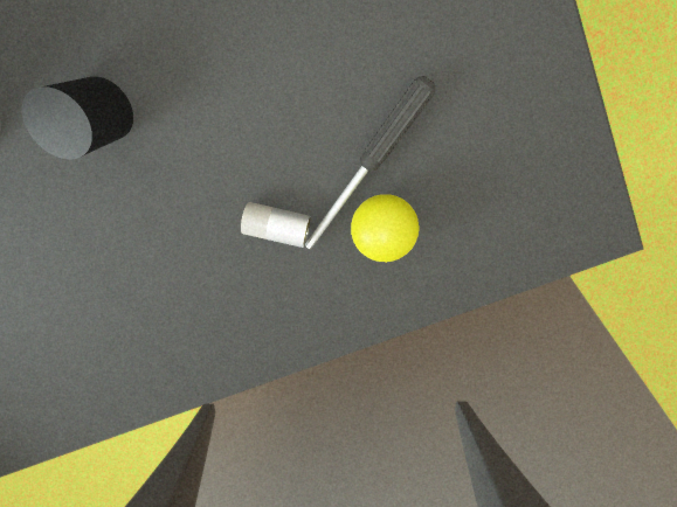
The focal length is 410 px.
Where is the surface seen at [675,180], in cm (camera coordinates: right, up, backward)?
(93.4, 20.3, -113.9)

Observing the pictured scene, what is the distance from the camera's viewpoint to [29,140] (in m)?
0.325

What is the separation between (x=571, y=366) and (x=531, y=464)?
0.181 meters

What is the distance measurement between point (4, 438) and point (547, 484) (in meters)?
0.733

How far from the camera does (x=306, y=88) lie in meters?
0.283

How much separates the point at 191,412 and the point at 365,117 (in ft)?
6.322

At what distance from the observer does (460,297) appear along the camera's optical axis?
35.7 centimetres

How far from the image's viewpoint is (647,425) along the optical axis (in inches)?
21.45

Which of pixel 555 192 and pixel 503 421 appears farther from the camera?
pixel 503 421

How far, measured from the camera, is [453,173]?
303 millimetres

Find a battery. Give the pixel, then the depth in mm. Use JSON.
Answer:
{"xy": [275, 224], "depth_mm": 312}

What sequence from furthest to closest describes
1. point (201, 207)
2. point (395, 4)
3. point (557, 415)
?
1. point (557, 415)
2. point (201, 207)
3. point (395, 4)

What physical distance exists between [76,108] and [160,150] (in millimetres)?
68

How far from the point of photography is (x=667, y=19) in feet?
3.143

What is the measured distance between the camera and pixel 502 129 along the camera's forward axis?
28.4cm

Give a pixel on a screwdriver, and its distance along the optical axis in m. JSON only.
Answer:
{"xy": [384, 143], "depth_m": 0.281}

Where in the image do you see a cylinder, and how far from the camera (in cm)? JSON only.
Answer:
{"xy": [77, 116], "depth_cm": 25.8}

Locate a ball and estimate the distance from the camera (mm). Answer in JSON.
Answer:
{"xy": [385, 228], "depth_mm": 278}

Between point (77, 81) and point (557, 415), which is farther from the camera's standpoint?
point (557, 415)

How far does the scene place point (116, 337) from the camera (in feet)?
1.400

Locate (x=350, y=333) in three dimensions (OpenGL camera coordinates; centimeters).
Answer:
(1.1, -7.7, -39.1)
